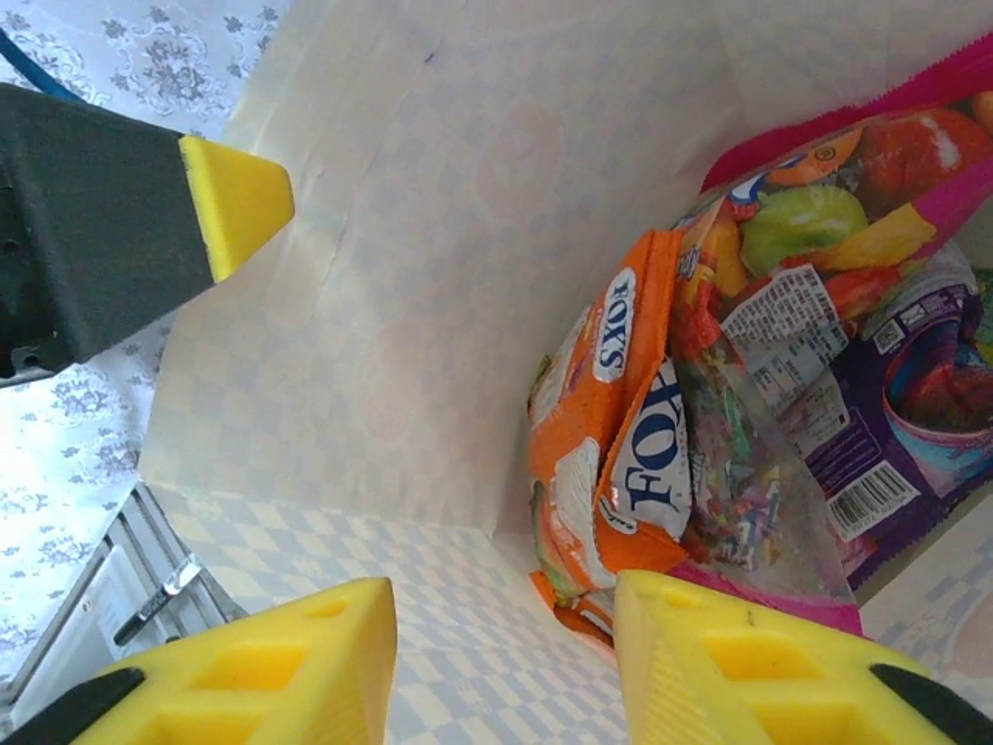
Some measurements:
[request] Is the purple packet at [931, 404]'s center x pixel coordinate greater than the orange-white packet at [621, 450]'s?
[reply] Yes.
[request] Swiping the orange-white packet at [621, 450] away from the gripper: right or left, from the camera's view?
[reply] Right.
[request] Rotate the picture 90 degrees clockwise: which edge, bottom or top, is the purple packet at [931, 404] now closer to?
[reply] Bottom.
